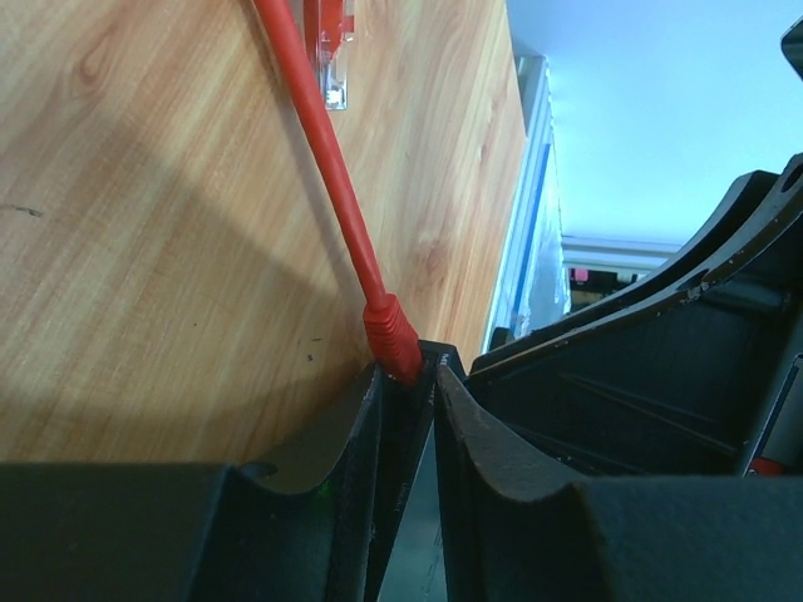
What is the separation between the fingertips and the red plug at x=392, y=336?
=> Around 1.7 centimetres, I'd say.
